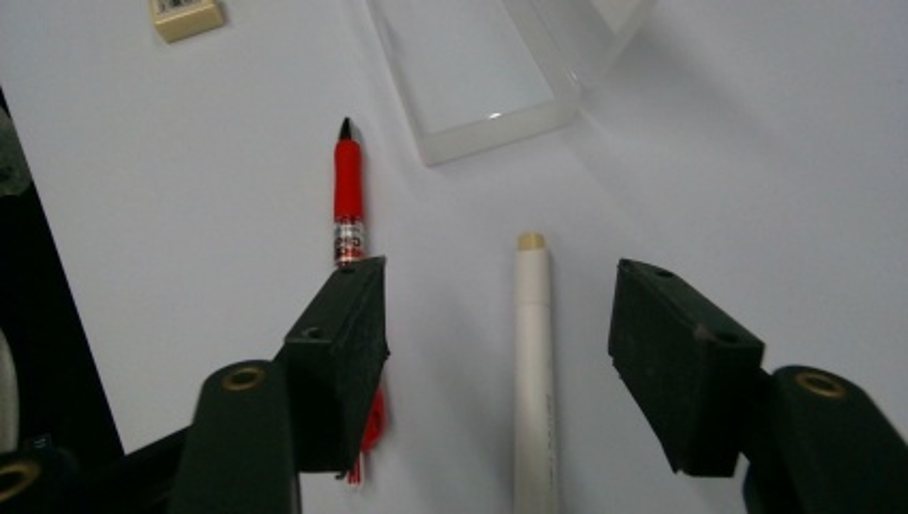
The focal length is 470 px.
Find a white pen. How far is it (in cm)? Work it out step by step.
Position in the image: (532, 354)
Edges: (515, 372), (553, 372)
Size in pixels = 553 - 515 = 38 px
Physical size ≈ 1.3 cm
Depth = focal length · physical size / size in pixels = 470 · 1.3 / 38 = 16.1 cm
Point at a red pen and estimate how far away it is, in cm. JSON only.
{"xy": [347, 198], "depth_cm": 18.8}
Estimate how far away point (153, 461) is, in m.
0.063
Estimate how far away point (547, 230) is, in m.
0.186
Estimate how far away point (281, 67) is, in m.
0.235
